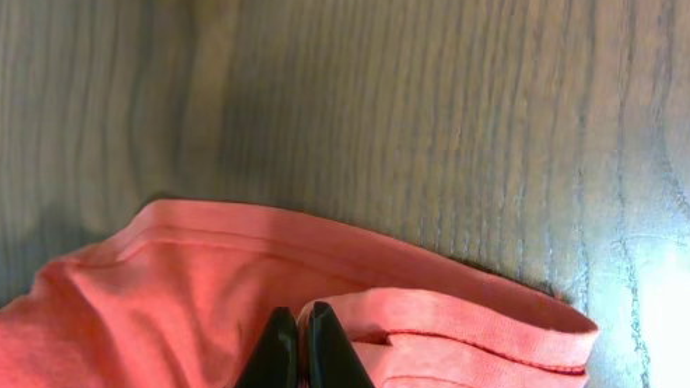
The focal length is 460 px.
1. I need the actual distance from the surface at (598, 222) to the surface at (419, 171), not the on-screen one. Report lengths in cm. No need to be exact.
Approximately 6 cm.
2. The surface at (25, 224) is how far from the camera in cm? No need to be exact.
The depth is 20 cm.
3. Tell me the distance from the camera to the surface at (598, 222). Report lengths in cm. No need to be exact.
It's about 15 cm away.
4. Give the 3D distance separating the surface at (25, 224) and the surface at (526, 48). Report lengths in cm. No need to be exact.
It's about 23 cm.
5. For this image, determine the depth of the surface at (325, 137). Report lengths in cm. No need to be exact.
The camera is 16 cm from the surface at (325, 137).
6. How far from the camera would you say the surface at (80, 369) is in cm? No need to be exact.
About 15 cm from the camera.
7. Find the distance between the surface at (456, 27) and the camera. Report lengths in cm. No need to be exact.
Approximately 15 cm.
